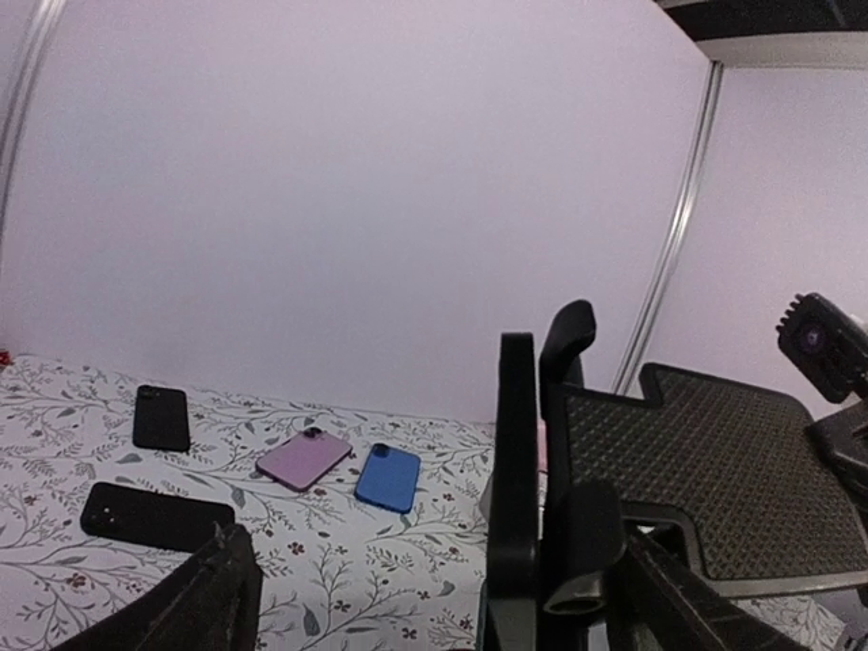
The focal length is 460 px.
Query: how far ahead along the gripper direction is the floral cloth at 360,575
Result: 7 inches.
Query: how do i move the hand so it points straight at the floral cloth at 360,575, left/right and up/down
Result: Left by 3 inches and down by 12 inches.
